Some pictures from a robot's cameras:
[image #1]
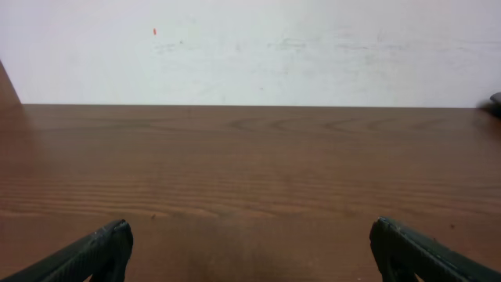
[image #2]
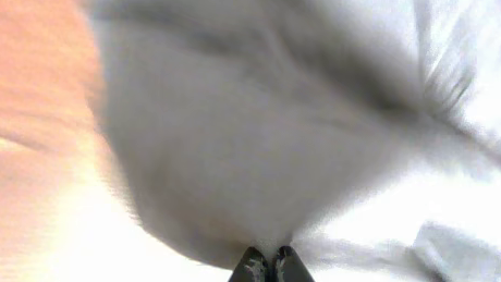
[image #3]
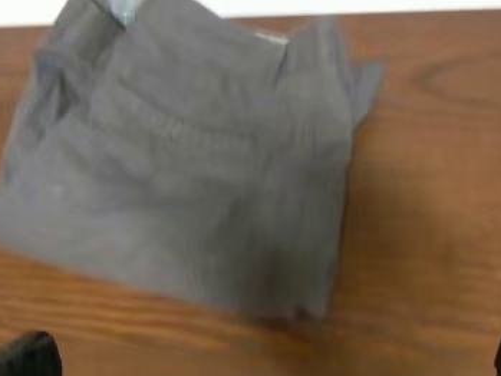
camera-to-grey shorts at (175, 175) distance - 362 millimeters.
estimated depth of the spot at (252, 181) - 355 millimeters.
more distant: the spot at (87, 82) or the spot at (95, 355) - The spot at (87, 82).
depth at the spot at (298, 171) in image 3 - 353 millimeters.
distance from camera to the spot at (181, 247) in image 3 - 331 millimeters.
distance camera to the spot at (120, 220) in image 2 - 243 millimeters.
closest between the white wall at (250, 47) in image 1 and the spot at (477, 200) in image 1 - The spot at (477, 200) in image 1.
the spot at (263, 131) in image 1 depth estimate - 506 millimeters.
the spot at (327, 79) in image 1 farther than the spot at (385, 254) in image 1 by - 505 millimeters.
